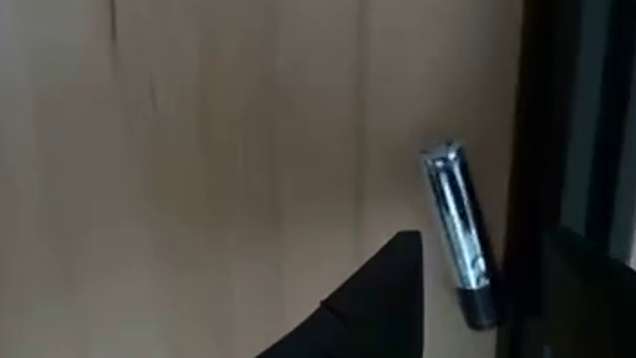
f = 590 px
Input: Say the depth of the single dark-and-silver battery at [454, 216].
Output: 125 mm
Input: Camera distance of the black edge rail at [535, 40]?
Output: 117 mm
Input: Tell me how far into the scene point [136, 353] sits, measured from the camera.
Output: 126 mm
Input: Point [149, 22] — depth?
Output: 106 mm
Input: Let me know the depth of point [551, 149].
Output: 118 mm
